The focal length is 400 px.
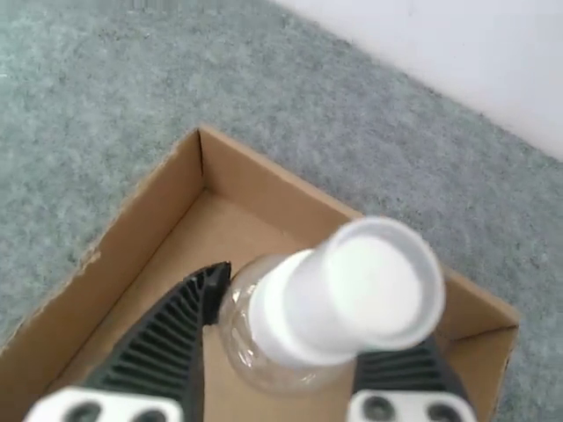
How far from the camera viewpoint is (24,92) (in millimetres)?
231

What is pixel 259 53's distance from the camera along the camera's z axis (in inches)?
10.24

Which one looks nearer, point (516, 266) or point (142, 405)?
point (142, 405)

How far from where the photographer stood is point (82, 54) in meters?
0.245

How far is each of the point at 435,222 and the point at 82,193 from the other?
19.8 centimetres

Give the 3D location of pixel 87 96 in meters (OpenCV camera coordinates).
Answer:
(-0.119, -0.068, 0.235)

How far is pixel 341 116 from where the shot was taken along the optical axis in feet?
0.825

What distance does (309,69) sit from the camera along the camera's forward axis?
259 millimetres

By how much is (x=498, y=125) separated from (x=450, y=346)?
0.155 metres

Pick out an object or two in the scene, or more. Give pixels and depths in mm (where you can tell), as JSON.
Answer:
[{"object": "clear bottle", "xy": [250, 351]}, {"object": "cardboard box", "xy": [263, 190], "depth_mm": 199}]

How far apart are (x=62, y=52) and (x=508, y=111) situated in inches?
11.26

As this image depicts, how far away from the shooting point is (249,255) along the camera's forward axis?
218 mm

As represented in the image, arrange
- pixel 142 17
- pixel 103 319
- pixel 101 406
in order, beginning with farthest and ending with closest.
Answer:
pixel 142 17
pixel 103 319
pixel 101 406

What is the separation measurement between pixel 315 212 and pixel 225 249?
58 mm

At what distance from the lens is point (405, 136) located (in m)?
0.254

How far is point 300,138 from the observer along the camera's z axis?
24.2 centimetres

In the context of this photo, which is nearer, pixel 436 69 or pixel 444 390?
pixel 444 390

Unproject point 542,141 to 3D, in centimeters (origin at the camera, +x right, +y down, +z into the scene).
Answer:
(17.2, -4.8, 27.2)
